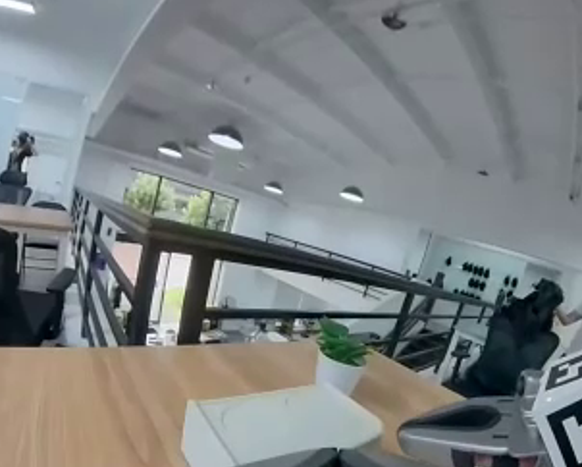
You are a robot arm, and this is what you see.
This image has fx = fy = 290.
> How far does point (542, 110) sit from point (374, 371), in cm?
419.0 centimetres
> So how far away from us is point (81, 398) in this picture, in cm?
35.9 centimetres
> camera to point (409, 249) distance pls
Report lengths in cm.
552.7 centimetres
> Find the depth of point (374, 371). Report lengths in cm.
75.9 centimetres
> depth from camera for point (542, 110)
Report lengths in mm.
2942 millimetres
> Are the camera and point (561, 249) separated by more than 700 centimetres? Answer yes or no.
no
